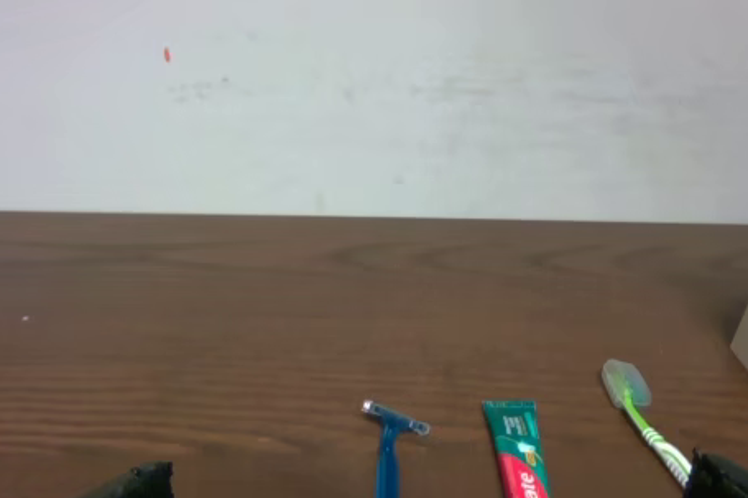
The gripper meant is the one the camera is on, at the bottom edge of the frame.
Operator: Figure out whether the toothpaste tube at (508, 413) lies left or right of the hand.
a. left
b. right
Robot: b. right
Operator: Give me the side offset to the green toothbrush at (625, 385), measured from the fingertips.
a. 143 mm to the left
b. 143 mm to the right
Robot: b. 143 mm to the right
Operator: Align with the blue razor: left or right?
a. left
b. right
Robot: a. left
Operator: What's the remaining forward stroke to the green toothbrush at (625, 385)?
a. 111 mm
b. 232 mm
Robot: b. 232 mm
